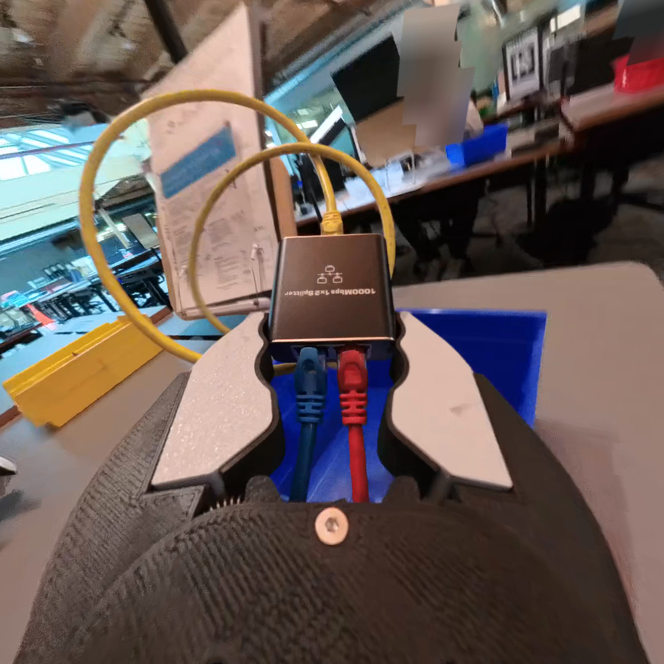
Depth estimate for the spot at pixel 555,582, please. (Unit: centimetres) 4.6
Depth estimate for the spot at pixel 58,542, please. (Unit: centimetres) 32.7
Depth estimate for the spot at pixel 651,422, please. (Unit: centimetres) 21.0
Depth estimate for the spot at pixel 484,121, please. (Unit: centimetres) 271.8
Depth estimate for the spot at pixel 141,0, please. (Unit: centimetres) 359.6
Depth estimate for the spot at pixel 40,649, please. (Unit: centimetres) 4.0
